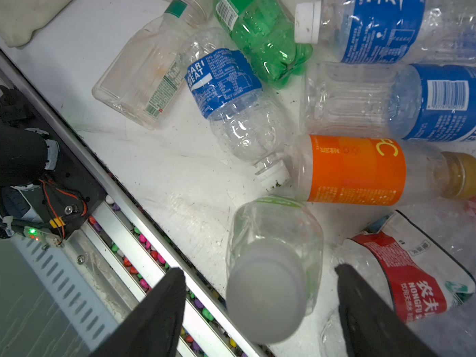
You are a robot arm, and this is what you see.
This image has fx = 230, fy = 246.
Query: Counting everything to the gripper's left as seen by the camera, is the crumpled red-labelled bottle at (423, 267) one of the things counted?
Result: no
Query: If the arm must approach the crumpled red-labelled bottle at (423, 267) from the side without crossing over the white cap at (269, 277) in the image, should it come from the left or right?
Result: right
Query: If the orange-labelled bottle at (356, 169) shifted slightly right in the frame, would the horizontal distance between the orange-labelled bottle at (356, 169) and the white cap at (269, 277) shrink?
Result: no
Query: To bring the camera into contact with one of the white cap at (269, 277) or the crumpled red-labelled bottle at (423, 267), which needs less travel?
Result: the white cap
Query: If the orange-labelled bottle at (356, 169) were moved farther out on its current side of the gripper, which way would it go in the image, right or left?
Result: right
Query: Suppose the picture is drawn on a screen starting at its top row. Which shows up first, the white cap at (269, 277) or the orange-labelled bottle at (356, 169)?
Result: the orange-labelled bottle
